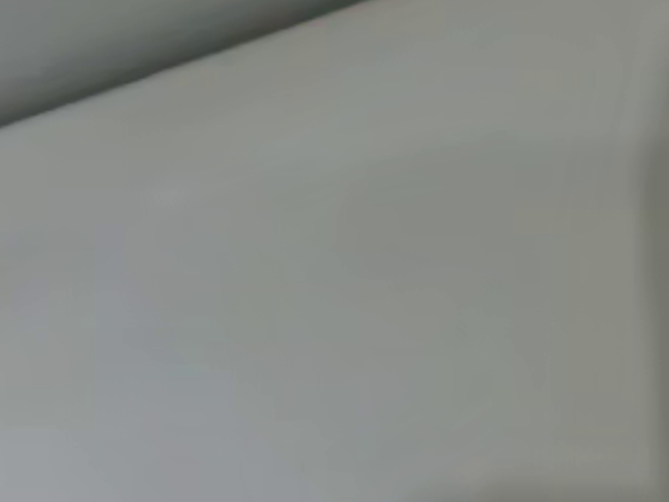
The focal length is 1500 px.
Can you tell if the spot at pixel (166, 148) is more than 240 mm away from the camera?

yes

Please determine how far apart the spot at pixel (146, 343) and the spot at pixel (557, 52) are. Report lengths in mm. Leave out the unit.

118

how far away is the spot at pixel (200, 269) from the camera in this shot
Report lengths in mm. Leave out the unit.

358

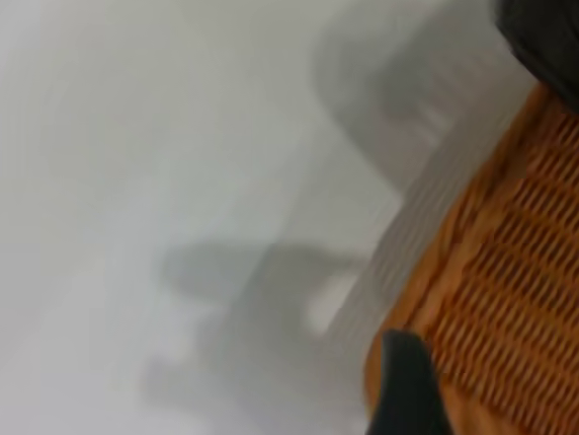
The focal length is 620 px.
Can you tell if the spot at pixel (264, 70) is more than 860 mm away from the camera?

no

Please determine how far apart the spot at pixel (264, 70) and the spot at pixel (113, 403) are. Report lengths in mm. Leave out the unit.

212

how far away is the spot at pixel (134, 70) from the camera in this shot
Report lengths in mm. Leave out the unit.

372

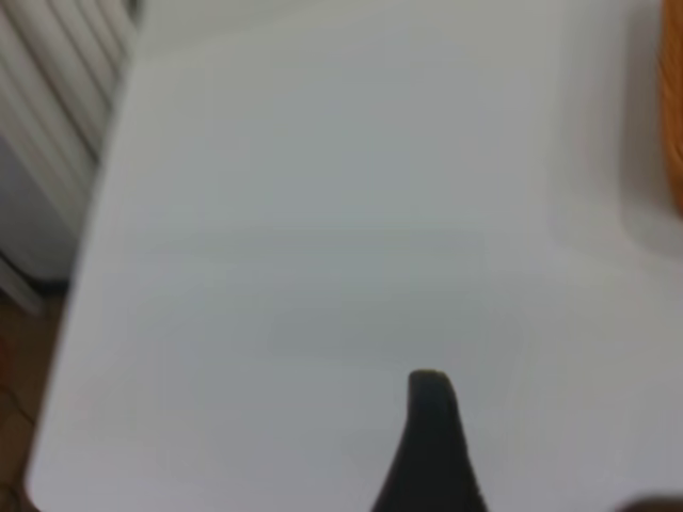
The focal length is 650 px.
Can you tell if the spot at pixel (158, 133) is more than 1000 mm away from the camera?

no

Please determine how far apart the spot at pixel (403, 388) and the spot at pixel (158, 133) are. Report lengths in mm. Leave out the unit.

356

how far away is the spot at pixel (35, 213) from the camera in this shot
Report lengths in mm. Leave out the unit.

1225

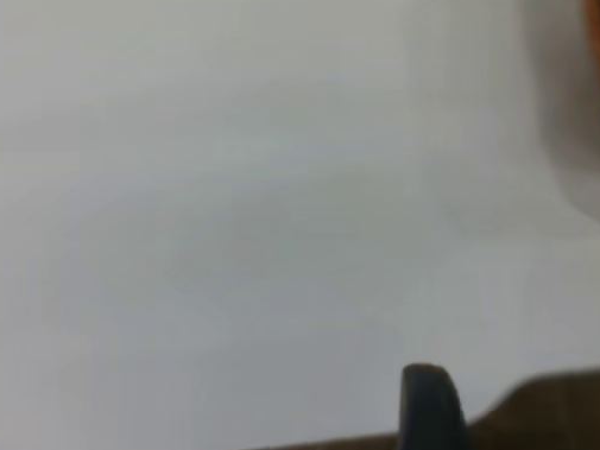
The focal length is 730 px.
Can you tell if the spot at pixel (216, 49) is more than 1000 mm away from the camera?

no

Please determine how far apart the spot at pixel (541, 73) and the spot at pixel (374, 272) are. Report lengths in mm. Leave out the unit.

201

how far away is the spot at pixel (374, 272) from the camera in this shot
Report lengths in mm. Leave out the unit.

492

